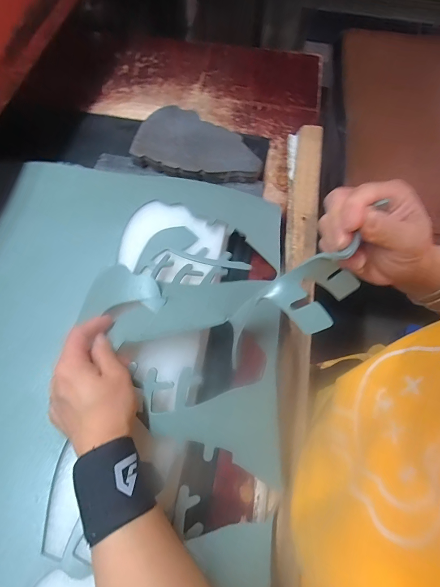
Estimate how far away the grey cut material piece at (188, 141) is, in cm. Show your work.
Edge pixels: (139, 126), (261, 168)
Physical size ≈ 19.5 cm
Size in pixels = sqrt((261 - 139)^2 + (168 - 126)^2) = 129 px
Focal length ≈ 310 px
Depth = focal length * physical size / size in pixels = 310 * 19.5 / 129 = 46.9 cm
